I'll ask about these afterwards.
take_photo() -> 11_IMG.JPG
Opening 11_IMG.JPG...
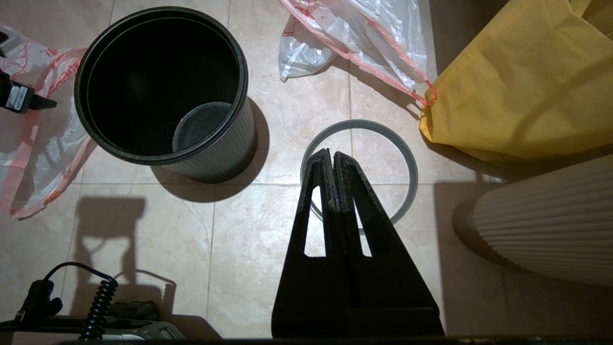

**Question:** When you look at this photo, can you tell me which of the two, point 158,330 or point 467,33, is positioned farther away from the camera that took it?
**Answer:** Point 467,33 sits farther back.

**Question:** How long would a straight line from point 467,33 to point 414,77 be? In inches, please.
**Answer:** It comes to 10.1 inches.

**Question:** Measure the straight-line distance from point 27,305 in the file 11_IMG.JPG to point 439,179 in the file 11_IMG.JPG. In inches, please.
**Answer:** Just about 29.1 inches.

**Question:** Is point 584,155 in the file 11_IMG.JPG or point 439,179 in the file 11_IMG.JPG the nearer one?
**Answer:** Point 584,155 in the file 11_IMG.JPG sits closer.

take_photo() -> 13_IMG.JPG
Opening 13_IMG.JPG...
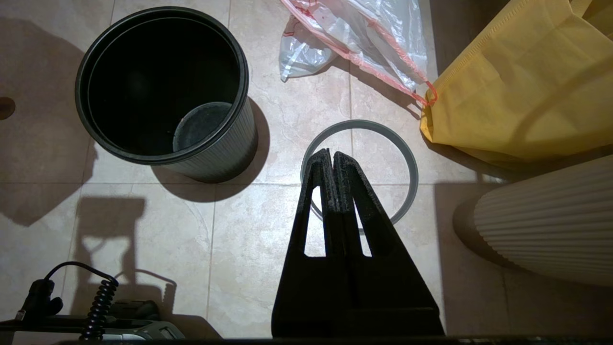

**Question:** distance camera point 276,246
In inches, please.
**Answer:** Its depth is about 25.2 inches.

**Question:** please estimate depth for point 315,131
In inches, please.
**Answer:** It's roughly 27.4 inches from the lens.

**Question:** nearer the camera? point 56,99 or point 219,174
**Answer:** Looks like point 219,174.

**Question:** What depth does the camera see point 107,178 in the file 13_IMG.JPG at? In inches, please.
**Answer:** The camera is 26.8 inches from point 107,178 in the file 13_IMG.JPG.

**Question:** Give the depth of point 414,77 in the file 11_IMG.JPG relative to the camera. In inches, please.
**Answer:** 24.0 inches.

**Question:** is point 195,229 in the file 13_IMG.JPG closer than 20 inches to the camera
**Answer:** No

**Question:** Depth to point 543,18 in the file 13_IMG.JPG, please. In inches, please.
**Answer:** It's about 15.3 inches away.

